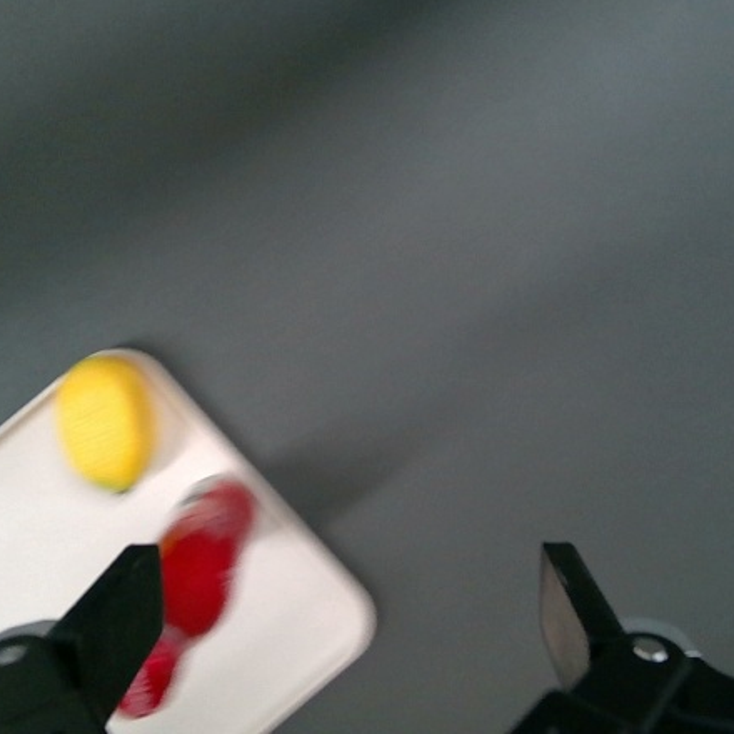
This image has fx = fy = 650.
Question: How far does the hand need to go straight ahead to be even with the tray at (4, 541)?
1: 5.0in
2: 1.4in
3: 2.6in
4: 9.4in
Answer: 4

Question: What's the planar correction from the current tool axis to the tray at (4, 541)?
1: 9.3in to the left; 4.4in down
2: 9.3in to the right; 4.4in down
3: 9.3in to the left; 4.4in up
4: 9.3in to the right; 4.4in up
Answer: 1

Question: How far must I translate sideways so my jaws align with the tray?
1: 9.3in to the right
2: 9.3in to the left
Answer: 2

